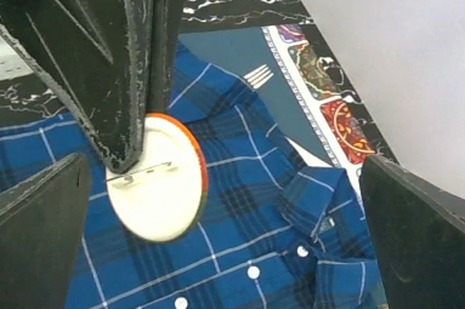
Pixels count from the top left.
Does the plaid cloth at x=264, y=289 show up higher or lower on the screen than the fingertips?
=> lower
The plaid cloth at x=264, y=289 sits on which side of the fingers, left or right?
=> right
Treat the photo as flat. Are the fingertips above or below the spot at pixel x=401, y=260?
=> above
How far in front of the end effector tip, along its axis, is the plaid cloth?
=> 96 mm
